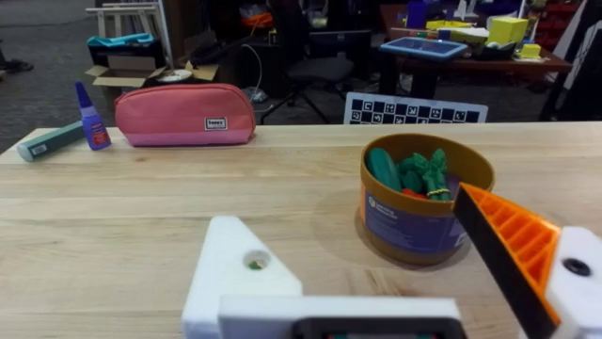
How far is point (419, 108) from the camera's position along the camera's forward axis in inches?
62.24

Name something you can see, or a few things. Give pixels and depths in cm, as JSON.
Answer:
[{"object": "pink pouch", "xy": [183, 115], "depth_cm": 57.2}, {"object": "bucket", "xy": [422, 203], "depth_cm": 31.4}, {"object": "glue bottle", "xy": [90, 119], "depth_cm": 58.4}]

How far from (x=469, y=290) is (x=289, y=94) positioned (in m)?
2.954

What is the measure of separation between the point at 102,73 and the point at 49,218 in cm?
324.7

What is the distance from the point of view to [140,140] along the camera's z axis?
23.56 inches

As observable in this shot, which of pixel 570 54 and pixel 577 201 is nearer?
pixel 577 201

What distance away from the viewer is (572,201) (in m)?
0.468

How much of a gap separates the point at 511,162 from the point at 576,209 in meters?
0.120

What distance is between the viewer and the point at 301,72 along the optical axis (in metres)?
2.474

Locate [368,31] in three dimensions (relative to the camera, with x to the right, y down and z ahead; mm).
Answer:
(644, -1302, 3159)

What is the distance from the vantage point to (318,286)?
35.3cm

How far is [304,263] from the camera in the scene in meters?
0.378

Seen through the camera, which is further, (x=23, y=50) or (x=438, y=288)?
(x=23, y=50)

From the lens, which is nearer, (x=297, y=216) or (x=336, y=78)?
(x=297, y=216)

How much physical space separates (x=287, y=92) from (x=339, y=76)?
86.6 cm

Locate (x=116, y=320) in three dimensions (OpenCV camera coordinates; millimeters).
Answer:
(-170, 137, 319)

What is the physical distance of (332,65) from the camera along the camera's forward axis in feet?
8.604

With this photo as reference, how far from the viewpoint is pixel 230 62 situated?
3304 millimetres
